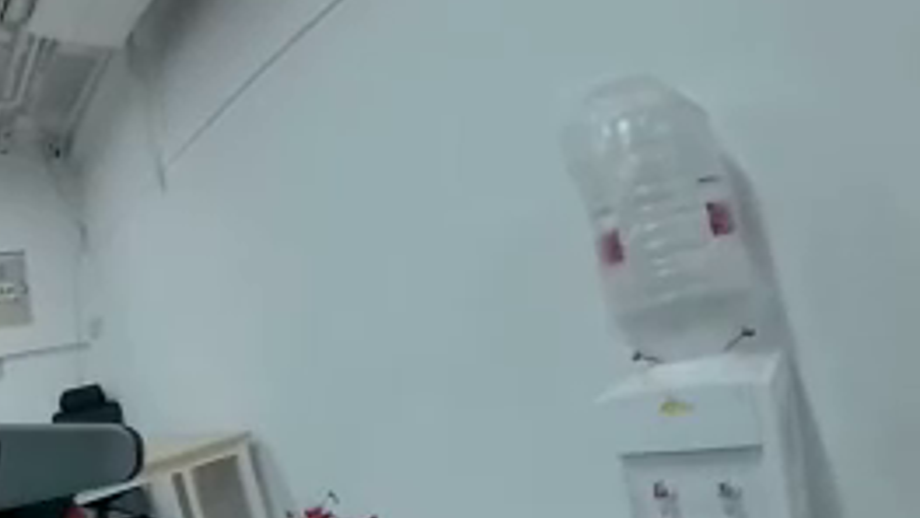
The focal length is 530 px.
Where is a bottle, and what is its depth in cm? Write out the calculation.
Pixel: (648, 166)
Opposite edges: (595, 235), (734, 199)
Span in the image = √((734 − 595)² + (235 − 199)²) = 144 px
Real span ≈ 24.7 cm
Depth = focal length × real span / span in the image = 530 × 24.7 / 144 = 90.9 cm
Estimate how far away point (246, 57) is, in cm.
194.2
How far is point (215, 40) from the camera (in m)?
2.085
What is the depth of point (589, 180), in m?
0.914
